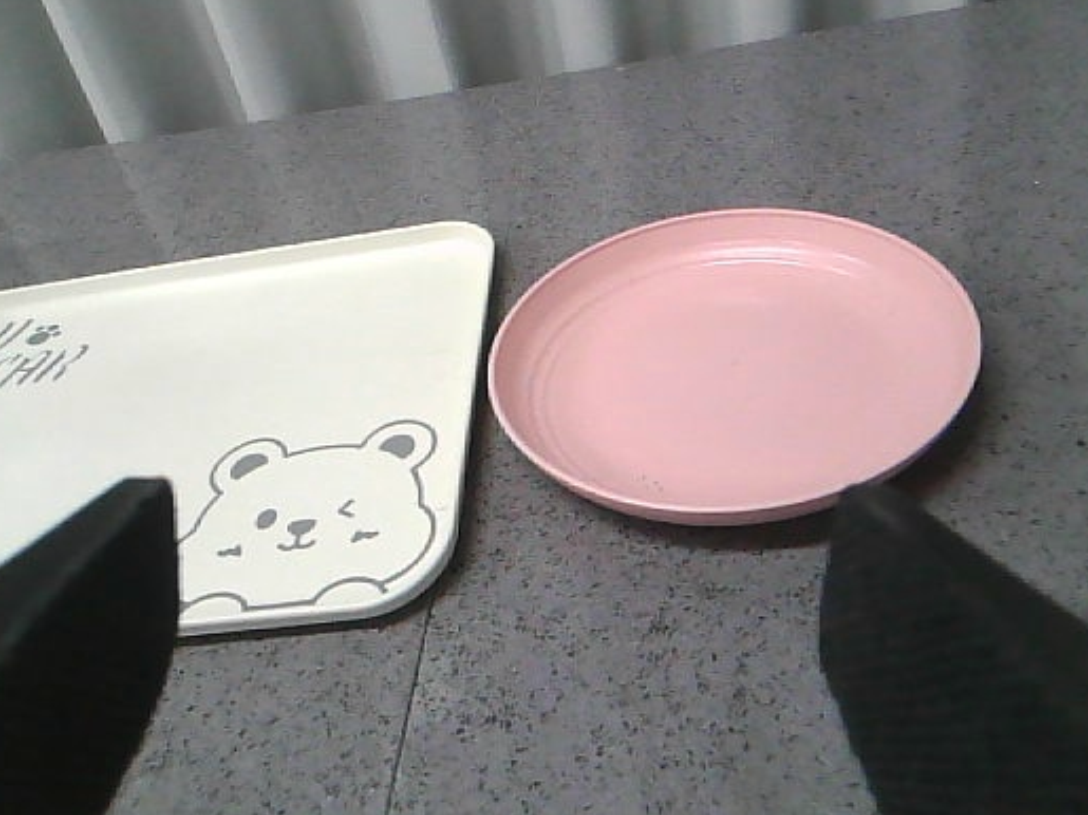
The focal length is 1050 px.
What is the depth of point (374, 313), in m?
0.540
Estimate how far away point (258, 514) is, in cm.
43.6
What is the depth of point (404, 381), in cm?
48.7
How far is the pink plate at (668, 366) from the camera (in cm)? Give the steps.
Real size ≈ 18.9 cm
Edges: (491, 366), (977, 366)
Size in the image = 977 - 491 = 486 px
Distance from the camera = focal length × real size / size in the image = 1050 × 18.9 / 486 = 40.8 cm
